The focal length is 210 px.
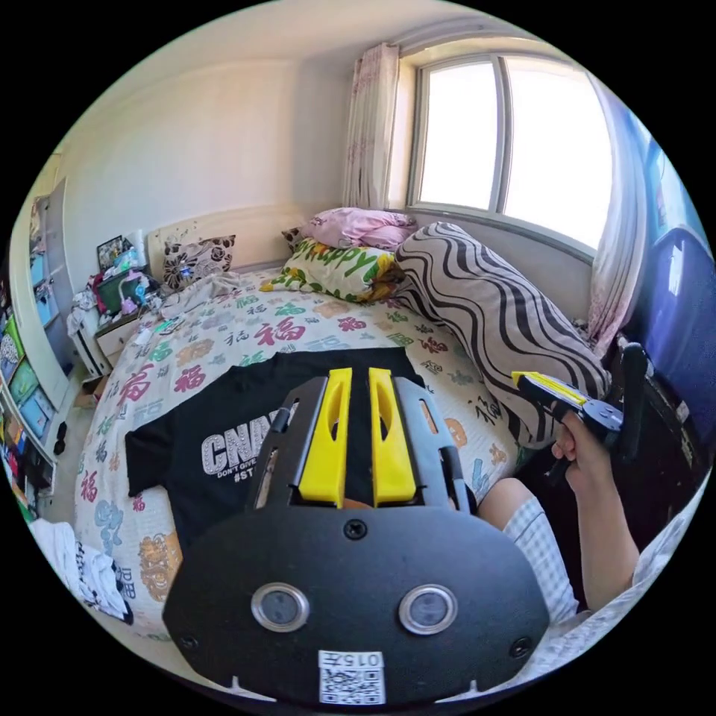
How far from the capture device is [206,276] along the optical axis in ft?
5.238

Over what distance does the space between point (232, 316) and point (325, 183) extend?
2153mm

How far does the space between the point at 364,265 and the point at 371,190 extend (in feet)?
3.720

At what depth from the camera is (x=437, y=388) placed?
2.554 feet

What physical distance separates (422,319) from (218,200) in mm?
2486

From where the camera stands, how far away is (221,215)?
163.8 cm

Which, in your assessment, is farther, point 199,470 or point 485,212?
point 485,212

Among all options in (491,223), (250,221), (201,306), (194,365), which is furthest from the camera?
(250,221)

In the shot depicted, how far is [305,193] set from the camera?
1.981 m

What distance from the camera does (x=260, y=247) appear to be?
203.5 centimetres

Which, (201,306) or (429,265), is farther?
(201,306)

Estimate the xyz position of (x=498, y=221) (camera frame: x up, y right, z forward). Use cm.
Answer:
(97.7, 94.1, 103.7)

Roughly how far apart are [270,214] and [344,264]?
1.506 m

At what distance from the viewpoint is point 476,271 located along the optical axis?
768mm

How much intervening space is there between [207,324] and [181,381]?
1.784ft

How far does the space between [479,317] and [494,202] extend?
1.198 metres

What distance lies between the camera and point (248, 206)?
1.748 m

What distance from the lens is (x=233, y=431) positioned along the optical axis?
1.844 ft

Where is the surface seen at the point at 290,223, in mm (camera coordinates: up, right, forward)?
(1679, -838, 2082)

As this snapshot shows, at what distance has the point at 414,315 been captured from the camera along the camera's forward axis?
1.280m

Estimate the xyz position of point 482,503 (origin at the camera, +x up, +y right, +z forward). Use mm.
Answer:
(-398, 347, 459)

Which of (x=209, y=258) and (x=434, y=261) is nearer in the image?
(x=434, y=261)

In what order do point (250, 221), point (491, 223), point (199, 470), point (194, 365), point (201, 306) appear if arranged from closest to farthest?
point (199, 470) < point (194, 365) < point (491, 223) < point (201, 306) < point (250, 221)
